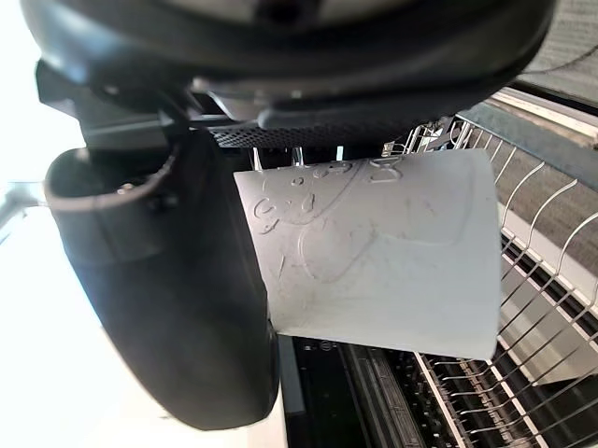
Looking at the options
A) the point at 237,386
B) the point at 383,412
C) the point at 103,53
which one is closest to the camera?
the point at 103,53

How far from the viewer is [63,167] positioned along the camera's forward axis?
45mm

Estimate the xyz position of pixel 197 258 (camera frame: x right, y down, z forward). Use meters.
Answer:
(-0.019, 0.006, 0.051)

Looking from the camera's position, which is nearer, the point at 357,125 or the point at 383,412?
the point at 357,125

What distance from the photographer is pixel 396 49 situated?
0.139 ft

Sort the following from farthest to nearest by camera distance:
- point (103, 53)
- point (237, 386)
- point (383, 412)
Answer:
point (383, 412) > point (237, 386) > point (103, 53)

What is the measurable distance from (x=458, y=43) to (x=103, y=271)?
6.6 centimetres

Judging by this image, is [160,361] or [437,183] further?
[437,183]

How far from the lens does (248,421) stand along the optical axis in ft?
0.23

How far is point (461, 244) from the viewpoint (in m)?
0.07

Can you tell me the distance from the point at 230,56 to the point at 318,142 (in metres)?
0.05

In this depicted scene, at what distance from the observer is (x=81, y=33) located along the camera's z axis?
0.04m

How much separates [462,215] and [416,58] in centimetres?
4.5

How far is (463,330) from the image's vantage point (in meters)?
0.07

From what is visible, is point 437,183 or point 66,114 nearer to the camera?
point 66,114

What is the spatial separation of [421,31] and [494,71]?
0.76 inches

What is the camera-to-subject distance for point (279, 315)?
8.6cm

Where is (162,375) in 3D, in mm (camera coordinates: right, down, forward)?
(-28, 30, 57)

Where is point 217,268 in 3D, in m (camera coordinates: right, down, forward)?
(-0.016, 0.008, 0.055)

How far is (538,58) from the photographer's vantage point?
0.70 meters

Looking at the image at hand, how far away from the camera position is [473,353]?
0.07m

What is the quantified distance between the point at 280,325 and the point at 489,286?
58 millimetres

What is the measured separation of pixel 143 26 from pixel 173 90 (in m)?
0.01
